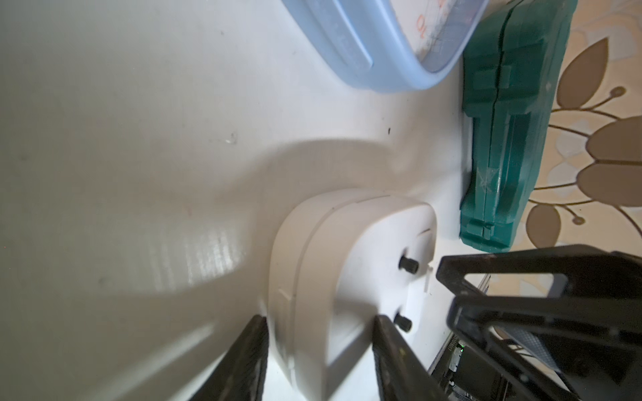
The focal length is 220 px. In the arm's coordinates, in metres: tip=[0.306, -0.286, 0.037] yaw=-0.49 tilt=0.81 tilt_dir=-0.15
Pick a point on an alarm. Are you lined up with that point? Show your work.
Alarm: at (313, 260)
Spot straight below the gripper: (320, 327)
Error right in the picture ≈ -0.008 m
Error up in the picture ≈ 0.033 m
Picture right, in the arm's axes = (cos(yaw), sin(yaw)) = (cos(-0.49), sin(-0.49)) = (0.882, -0.471)
Picture up, in the arm's axes = (-sin(yaw), cos(yaw)) = (0.471, 0.882)
Move = error right * picture right + error up * picture up = -0.008 * (0.882, -0.471) + 0.033 * (0.471, 0.882) = (0.008, 0.033) m
Goal = tip + move = (0.306, -0.286) + (0.008, 0.033) = (0.314, -0.253) m
Length of the move = sqrt(0.008^2 + 0.033^2) = 0.034 m
Lined up (within 0.02 m)? 0.034 >= 0.02, so no
